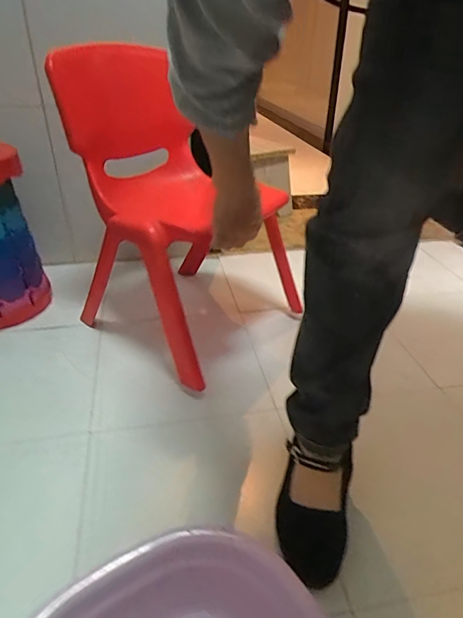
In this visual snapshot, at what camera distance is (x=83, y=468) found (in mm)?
616

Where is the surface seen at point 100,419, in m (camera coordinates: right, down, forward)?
(-0.207, 0.175, 0.674)

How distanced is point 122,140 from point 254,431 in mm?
559

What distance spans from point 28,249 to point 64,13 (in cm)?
43.4

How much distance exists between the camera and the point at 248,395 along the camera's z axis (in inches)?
29.42

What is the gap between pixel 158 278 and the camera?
64.6 cm

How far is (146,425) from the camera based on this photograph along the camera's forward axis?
0.68 meters

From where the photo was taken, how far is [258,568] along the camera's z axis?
43.7 centimetres

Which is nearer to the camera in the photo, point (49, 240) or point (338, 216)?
point (338, 216)

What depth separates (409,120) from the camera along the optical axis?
356mm

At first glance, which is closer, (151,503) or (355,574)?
(355,574)

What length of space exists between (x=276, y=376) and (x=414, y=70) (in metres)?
0.53

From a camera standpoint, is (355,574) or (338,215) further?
(355,574)

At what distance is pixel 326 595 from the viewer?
467 millimetres

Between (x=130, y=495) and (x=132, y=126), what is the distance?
63.1cm

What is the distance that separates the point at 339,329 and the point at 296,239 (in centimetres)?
94.4

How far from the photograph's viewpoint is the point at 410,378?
856 mm

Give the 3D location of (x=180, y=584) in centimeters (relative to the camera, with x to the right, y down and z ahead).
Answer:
(-5.2, 27.8, 43.0)

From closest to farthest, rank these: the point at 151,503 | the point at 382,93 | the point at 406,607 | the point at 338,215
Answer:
the point at 382,93
the point at 338,215
the point at 406,607
the point at 151,503

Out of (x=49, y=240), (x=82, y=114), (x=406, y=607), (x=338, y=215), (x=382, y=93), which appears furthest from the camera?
(x=49, y=240)

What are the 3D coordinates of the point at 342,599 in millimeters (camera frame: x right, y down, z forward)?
(122, 319, 466)

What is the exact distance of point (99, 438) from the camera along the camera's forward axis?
2.115ft

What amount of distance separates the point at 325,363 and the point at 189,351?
27.3cm
